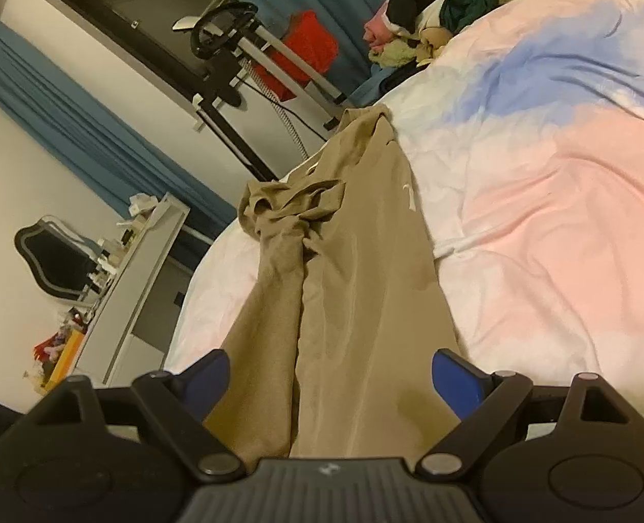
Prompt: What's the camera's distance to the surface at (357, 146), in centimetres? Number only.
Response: 52.4

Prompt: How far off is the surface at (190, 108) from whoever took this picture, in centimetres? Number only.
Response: 180.3

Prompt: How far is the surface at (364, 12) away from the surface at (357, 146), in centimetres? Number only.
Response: 120.5

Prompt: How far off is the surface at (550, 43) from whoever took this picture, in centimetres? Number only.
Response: 35.8

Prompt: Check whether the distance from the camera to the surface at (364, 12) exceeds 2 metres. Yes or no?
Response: no

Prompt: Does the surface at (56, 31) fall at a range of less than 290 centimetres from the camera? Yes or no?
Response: yes

